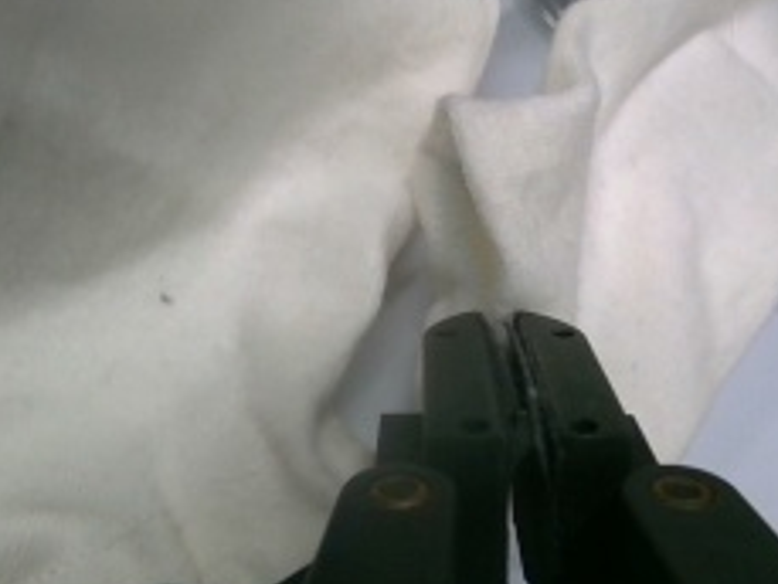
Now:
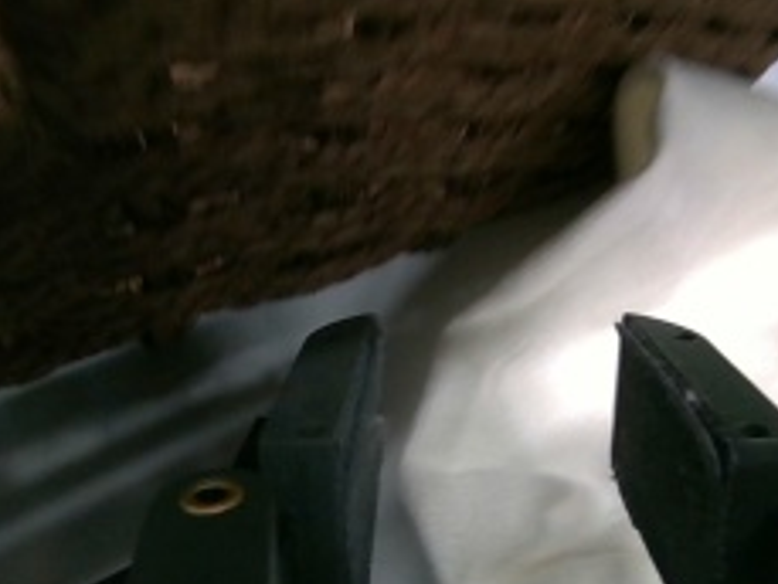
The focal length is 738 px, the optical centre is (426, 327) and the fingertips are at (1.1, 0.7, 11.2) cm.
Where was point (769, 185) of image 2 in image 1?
[295, 33]
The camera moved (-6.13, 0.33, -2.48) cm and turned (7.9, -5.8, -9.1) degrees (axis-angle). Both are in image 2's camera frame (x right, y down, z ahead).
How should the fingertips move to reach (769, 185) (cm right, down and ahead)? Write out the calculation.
Match in image 1: (295, 33)
Lens distortion: small
Without the rotation = (295, 33) rotated by (-7.9, 5.8, 9.1) degrees = (412, 137)
Parallax in x = 412 - 769 = -357 px
Pixels from centre = 412 - 426 = -14 px
Depth = (focal length × move right - pixels from centre × move ahead) / parallax = (738 × (-6.13) - (-14) × (-2.48)) / (-357) = (-4523.94 - 34.72) / (-357) = -4558.66 / (-357) = 12.8 cm
Right of the camera = (x - centre x) × depth / focal length = (769 - 426) × 12.8 / 738 = 5.9 cm
Down from the camera = (y - centre y) × depth / focal length = (185 - 327) × 12.8 / 738 = -2.5 cm
From the fingertips = (right, down, depth) - fingertips = (5.9, -2.5, 12.8) - (1.1, 0.7, 11.2) = (4.8, -3.2, 1.6) cm
Between the fingers? no
